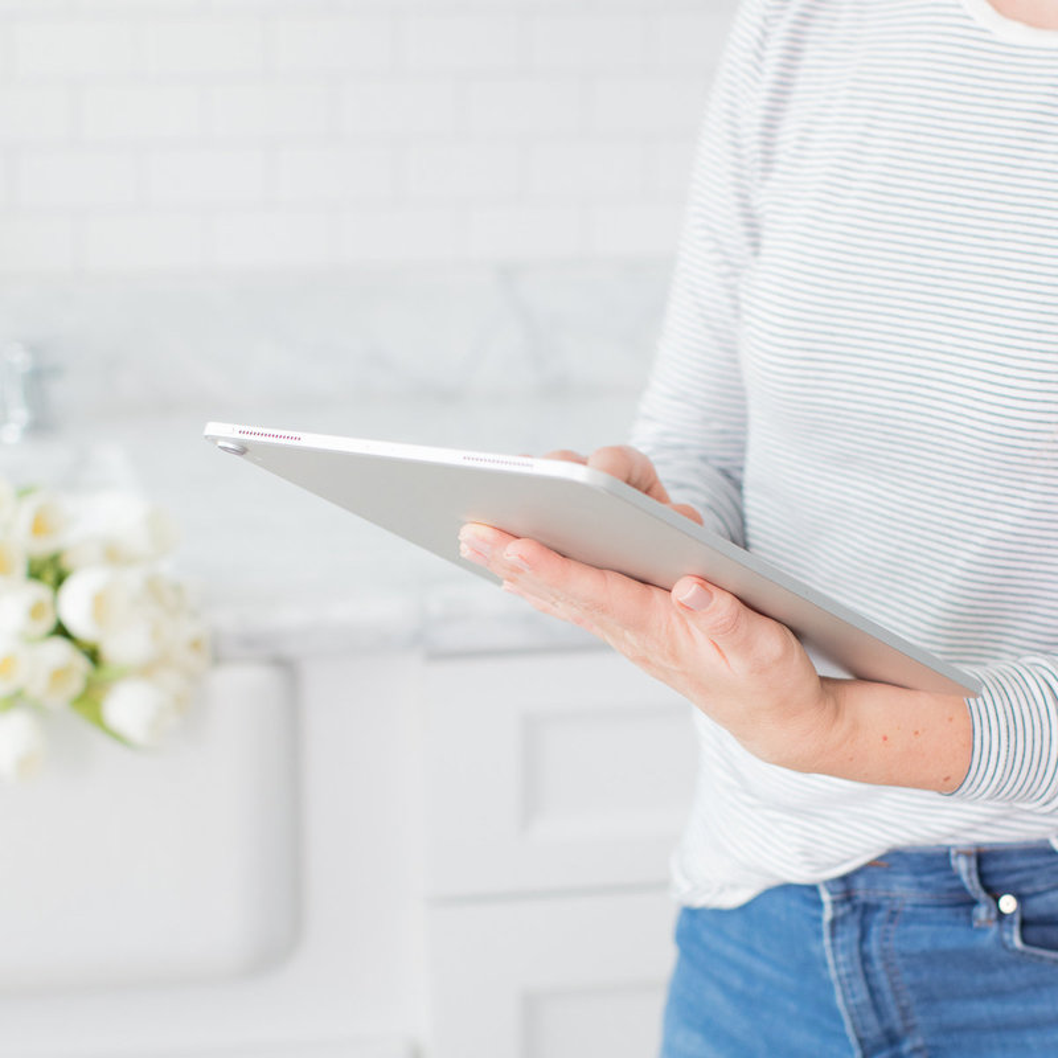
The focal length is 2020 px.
line length the belt loop near x=974, y=885 to the tablet near x=575, y=533 ... 29.6 cm
line length pixel x=663, y=729 to pixel x=899, y=733 ... 44.4 cm
line length pixel x=938, y=0 to pixel x=16, y=630 ... 59.9 cm
sensor-to-belt loop near x=974, y=885 distance ... 93.7 cm
the tablet near x=575, y=533 z distance from camera ... 77.6 cm
depth at pixel x=16, y=630 ... 113.7 cm
